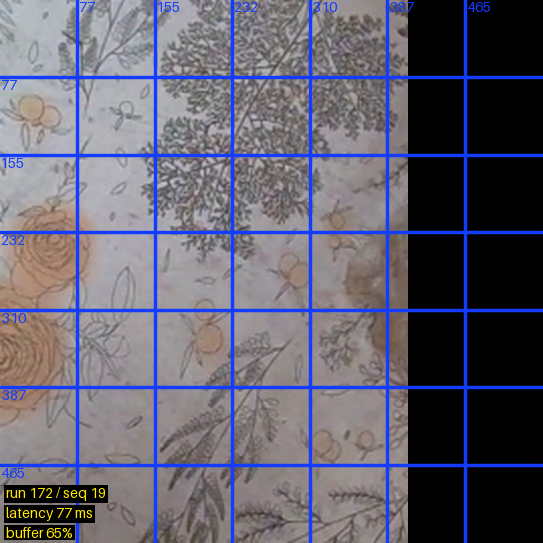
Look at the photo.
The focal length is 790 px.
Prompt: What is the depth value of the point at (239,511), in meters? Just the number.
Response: 0.289

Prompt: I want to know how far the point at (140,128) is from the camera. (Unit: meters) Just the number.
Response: 0.302

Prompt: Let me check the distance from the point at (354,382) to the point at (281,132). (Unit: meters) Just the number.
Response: 0.106

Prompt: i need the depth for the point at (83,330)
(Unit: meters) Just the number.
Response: 0.279

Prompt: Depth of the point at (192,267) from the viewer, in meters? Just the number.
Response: 0.300

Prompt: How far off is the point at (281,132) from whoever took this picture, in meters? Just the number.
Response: 0.326

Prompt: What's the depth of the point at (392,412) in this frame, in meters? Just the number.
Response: 0.322

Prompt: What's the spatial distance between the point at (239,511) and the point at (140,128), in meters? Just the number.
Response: 0.149

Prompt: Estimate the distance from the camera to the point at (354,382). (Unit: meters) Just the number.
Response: 0.318

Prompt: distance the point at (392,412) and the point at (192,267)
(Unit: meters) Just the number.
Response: 0.102

